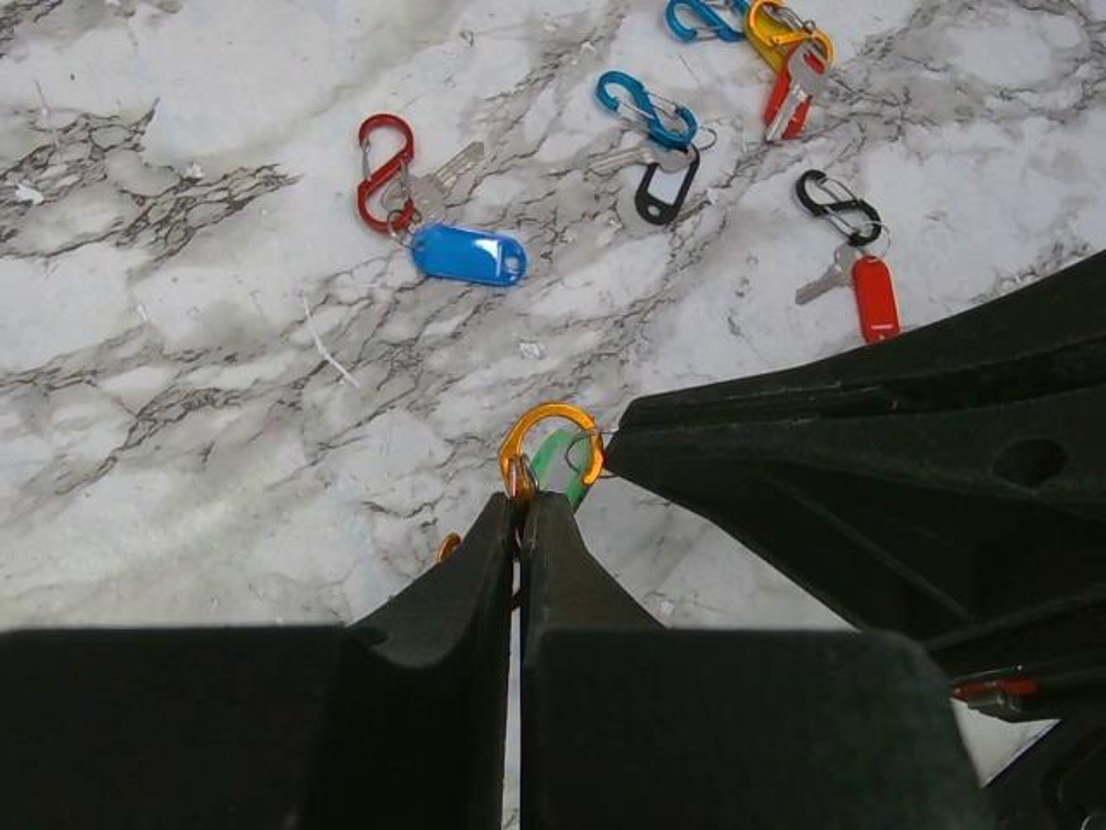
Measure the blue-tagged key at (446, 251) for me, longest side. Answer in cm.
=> Around 4.9 cm, longest side.
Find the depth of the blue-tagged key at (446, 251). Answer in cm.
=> It's 27.9 cm away.
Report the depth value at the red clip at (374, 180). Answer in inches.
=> Its depth is about 10.7 in.
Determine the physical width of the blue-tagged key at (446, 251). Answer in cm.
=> Probably around 2.2 cm.
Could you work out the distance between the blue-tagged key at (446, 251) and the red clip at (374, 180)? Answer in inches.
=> 1.6 in or so.
